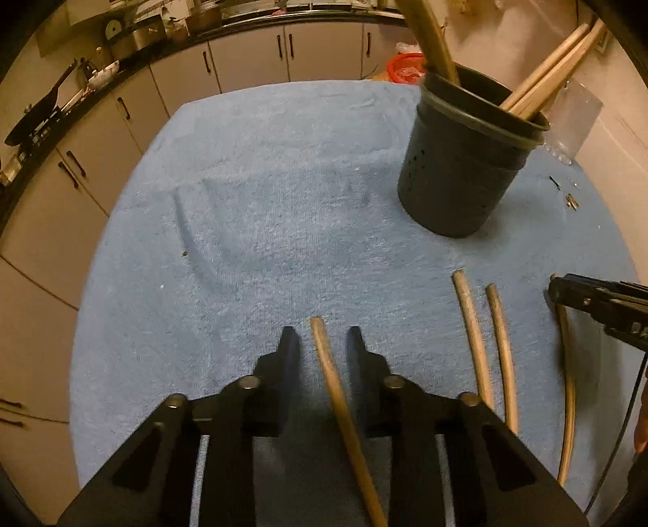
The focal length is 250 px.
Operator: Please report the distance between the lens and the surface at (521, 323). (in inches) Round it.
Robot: The camera is 5 in from the surface at (521, 323).
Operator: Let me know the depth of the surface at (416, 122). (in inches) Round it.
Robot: I'd say 5 in.
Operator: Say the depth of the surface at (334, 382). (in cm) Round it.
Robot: 12 cm or so.
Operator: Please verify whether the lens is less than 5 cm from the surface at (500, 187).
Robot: no
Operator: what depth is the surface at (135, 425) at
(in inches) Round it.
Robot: It's roughly 4 in from the lens.
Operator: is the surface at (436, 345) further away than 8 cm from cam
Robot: yes
